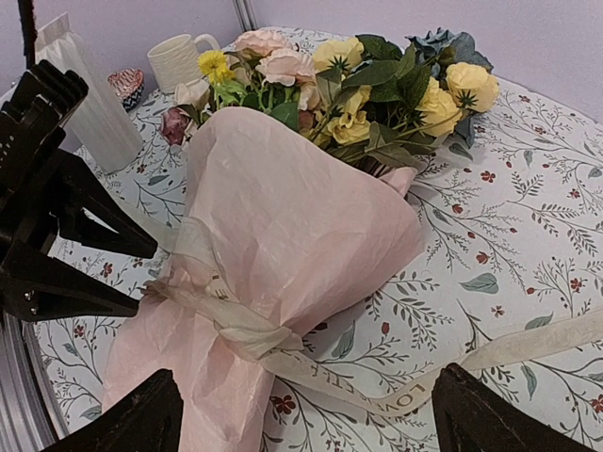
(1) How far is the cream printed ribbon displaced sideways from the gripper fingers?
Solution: Left 2.2 cm
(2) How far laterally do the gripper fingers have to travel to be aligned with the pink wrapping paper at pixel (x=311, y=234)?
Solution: Right 0.5 cm
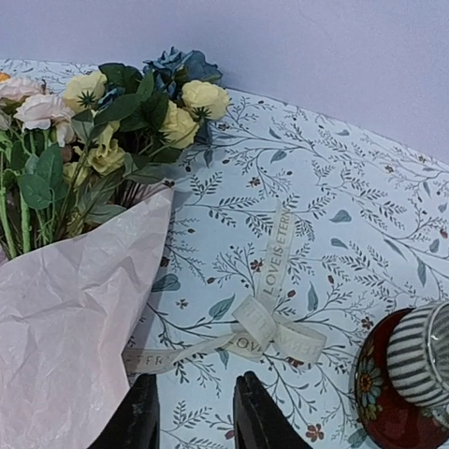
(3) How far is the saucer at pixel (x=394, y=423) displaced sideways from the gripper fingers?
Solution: Right 19.6 cm
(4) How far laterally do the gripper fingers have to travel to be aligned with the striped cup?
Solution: Right 26.2 cm
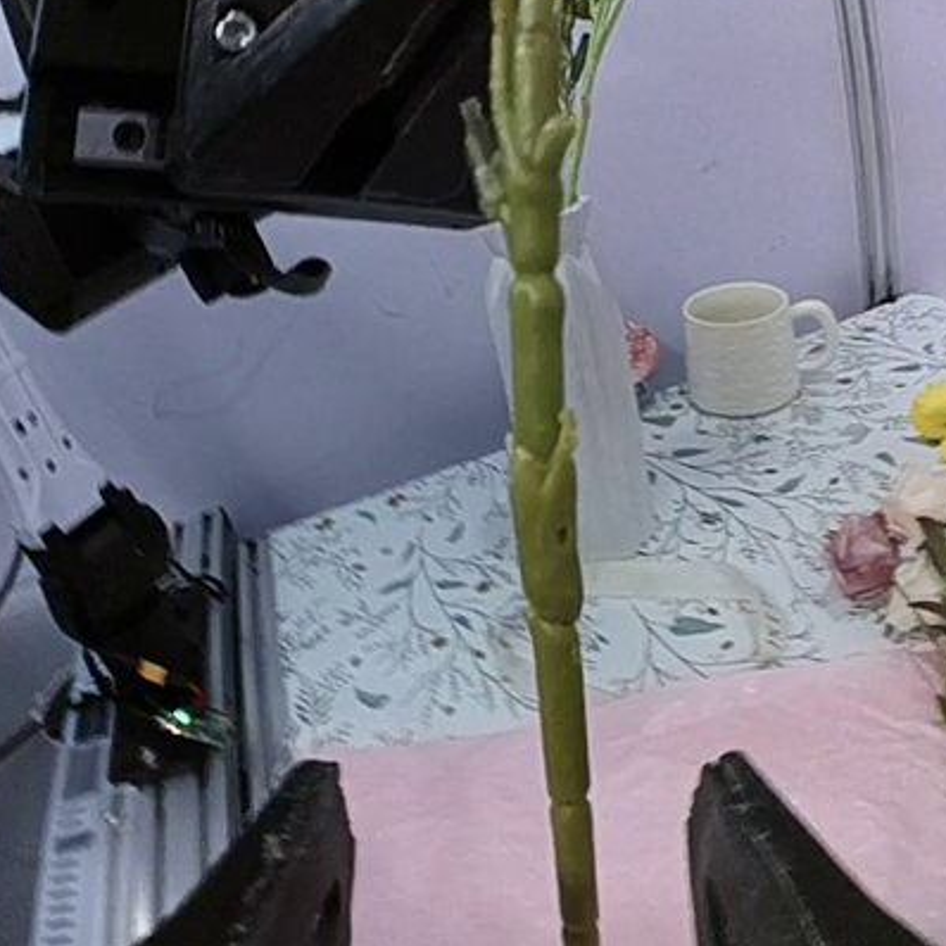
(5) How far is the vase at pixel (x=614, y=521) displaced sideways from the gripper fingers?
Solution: Right 6.8 cm
